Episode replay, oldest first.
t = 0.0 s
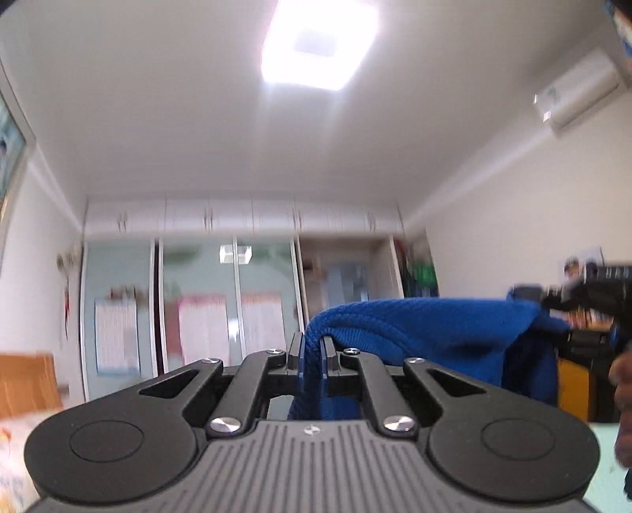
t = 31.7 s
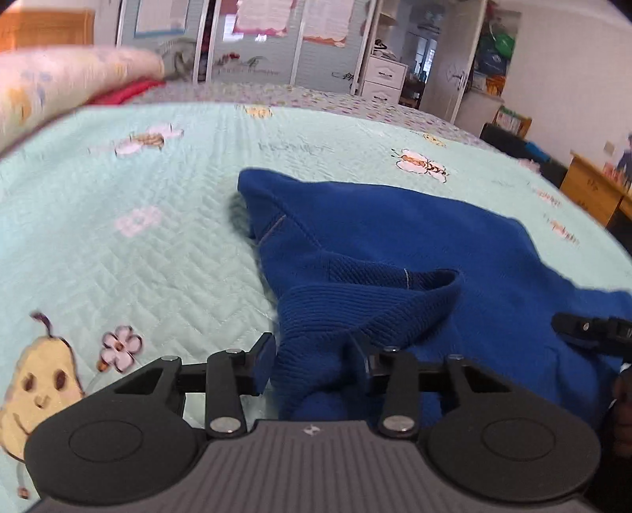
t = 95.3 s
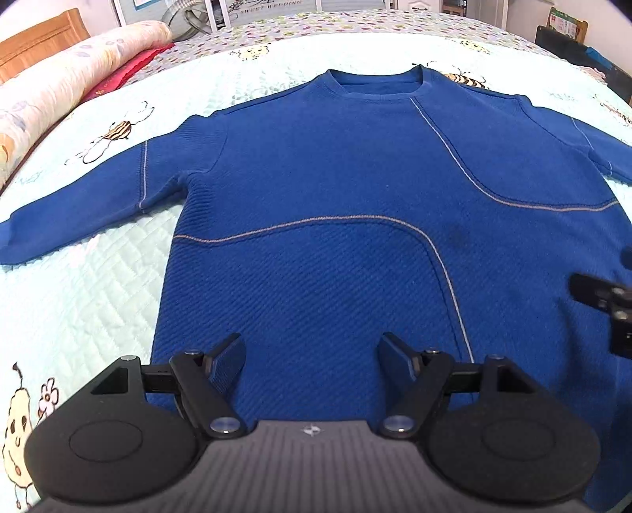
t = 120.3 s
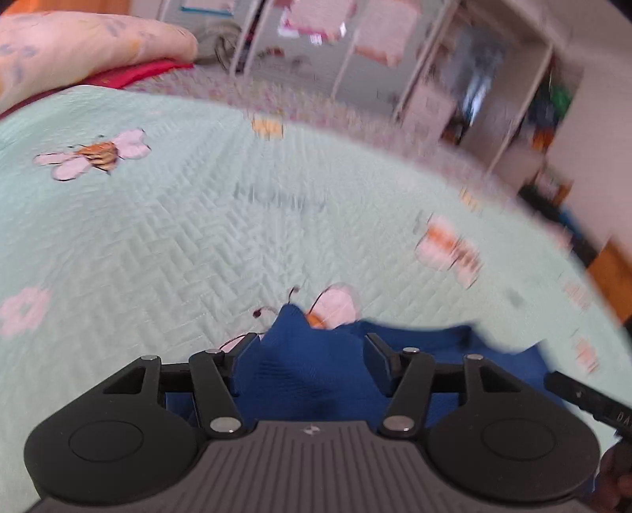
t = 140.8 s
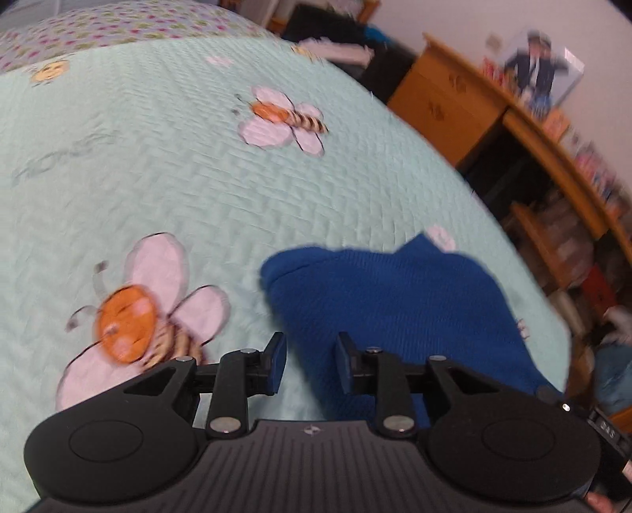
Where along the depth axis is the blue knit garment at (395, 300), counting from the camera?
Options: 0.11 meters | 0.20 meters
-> 0.20 meters
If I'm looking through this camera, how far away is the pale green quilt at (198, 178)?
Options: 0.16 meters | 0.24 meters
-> 0.24 meters
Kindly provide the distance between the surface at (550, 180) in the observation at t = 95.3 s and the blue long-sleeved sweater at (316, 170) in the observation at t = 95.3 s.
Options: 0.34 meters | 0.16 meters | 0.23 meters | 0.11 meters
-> 0.23 meters
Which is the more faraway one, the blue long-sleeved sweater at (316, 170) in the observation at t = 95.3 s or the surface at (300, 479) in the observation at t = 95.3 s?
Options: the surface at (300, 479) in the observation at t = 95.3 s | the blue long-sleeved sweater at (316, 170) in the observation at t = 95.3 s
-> the blue long-sleeved sweater at (316, 170) in the observation at t = 95.3 s
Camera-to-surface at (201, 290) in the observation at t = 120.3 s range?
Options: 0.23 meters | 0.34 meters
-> 0.23 meters
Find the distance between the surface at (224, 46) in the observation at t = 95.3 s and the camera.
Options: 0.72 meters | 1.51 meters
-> 0.72 meters
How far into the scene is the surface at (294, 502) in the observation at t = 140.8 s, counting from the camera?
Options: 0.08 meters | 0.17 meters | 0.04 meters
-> 0.04 meters
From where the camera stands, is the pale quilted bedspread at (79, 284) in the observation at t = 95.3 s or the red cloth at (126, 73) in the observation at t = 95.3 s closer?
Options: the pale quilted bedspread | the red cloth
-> the pale quilted bedspread
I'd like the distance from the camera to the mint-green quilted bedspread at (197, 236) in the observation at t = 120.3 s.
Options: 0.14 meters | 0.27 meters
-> 0.27 meters
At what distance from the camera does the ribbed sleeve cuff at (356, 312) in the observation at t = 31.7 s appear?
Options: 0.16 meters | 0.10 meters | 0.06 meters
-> 0.16 meters
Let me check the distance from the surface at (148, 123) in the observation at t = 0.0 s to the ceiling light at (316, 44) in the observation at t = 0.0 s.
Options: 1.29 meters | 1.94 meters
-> 1.29 meters
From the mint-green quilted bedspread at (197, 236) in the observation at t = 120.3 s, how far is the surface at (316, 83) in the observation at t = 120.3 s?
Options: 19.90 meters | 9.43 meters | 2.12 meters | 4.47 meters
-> 2.12 meters
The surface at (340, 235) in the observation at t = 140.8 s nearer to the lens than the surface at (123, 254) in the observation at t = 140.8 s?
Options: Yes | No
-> No
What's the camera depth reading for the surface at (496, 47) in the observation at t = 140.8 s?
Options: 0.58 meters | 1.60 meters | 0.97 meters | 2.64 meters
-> 0.97 meters
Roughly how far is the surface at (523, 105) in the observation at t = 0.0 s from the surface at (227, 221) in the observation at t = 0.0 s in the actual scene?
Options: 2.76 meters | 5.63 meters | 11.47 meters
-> 2.76 meters
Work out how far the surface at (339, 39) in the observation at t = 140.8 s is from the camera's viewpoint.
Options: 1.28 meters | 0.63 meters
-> 1.28 meters
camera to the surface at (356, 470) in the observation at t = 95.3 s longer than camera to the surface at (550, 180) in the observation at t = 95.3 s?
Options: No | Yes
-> No
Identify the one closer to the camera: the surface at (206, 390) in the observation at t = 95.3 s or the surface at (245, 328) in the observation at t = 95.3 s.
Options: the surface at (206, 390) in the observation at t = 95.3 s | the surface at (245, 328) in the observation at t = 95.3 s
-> the surface at (206, 390) in the observation at t = 95.3 s
